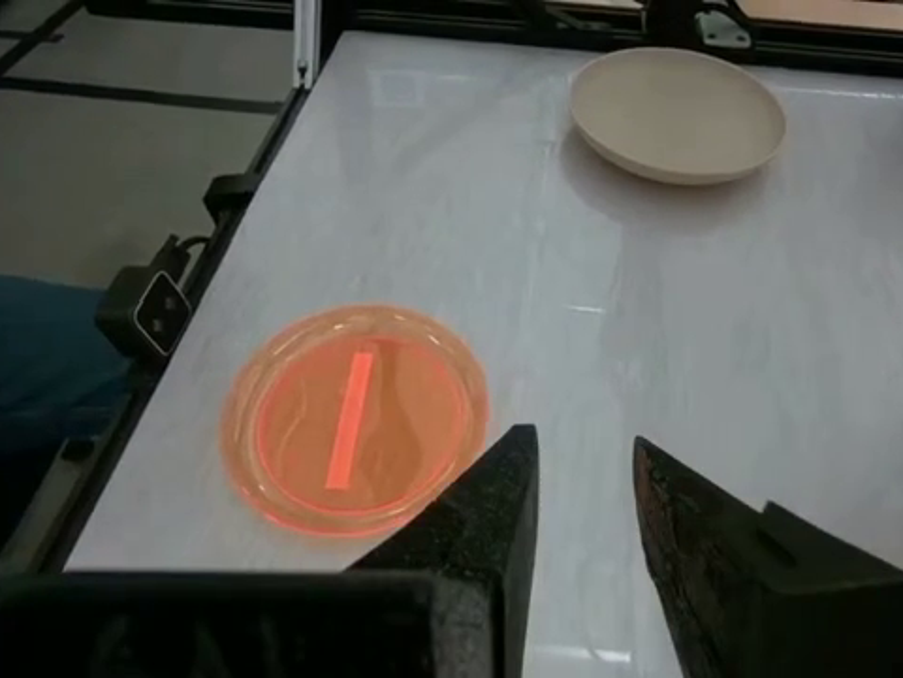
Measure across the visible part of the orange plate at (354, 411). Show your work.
Actual span: about 15.4 cm
Edge pixels: (258, 507), (446, 330)
Span in the image = sqrt((446 - 258)^2 + (507 - 330)^2) = 258 px
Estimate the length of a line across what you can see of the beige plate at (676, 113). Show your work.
Actual span: about 19.5 cm
Edge pixels: (570, 101), (782, 132)
Span in the image = sqrt((782 - 570)^2 + (132 - 101)^2) = 214 px
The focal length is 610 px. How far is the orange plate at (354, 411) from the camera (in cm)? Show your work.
Distance = focal length * actual span / span in the image = 610 * 15.4 / 258 = 36.4 cm
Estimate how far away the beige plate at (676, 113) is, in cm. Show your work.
Distance = focal length * actual span / span in the image = 610 * 19.5 / 214 = 55.6 cm
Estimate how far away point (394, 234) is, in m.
0.478
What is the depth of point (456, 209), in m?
0.498
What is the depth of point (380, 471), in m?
0.352
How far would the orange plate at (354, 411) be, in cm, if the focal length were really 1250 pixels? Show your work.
Distance = focal length * actual span / span in the image = 1250 * 15.4 / 258 = 74.6 cm
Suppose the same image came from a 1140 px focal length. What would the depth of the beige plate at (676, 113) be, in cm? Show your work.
Distance = focal length * actual span / span in the image = 1140 * 19.5 / 214 = 103.9 cm
